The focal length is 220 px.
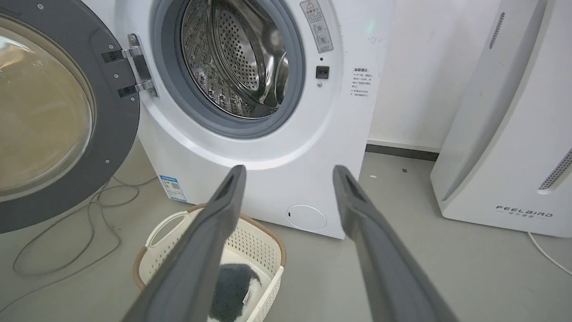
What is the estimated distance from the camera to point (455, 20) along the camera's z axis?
2.159 ft

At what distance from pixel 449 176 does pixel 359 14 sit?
1.970 feet

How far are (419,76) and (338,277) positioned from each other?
2.382 feet

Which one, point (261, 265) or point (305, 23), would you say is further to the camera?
point (261, 265)

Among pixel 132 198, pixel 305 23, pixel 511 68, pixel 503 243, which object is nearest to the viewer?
pixel 305 23

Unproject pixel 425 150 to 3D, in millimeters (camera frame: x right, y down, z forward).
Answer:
(600, -34, 919)

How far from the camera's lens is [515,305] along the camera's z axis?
1.584 feet

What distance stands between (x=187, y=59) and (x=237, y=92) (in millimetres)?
282

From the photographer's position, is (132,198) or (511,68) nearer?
(511,68)

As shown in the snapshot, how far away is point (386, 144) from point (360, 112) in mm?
639

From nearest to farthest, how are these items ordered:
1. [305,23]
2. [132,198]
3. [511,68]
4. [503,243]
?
[305,23]
[511,68]
[503,243]
[132,198]

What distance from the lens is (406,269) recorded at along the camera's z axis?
0.061m

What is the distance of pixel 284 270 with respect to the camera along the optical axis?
58.5cm

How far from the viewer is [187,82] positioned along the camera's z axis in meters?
0.556

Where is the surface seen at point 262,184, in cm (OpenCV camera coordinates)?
(-6.0, 6.8, 58.4)

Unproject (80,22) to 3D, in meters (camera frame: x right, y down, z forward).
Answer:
(-0.372, -0.248, 0.377)

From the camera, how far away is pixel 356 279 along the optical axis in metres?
0.562

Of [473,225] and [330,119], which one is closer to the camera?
[330,119]

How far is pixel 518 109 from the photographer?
43.9cm

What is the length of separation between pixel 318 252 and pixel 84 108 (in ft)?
2.146

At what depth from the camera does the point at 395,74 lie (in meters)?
0.796

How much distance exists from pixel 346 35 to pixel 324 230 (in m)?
0.489

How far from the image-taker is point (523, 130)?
18.06 inches
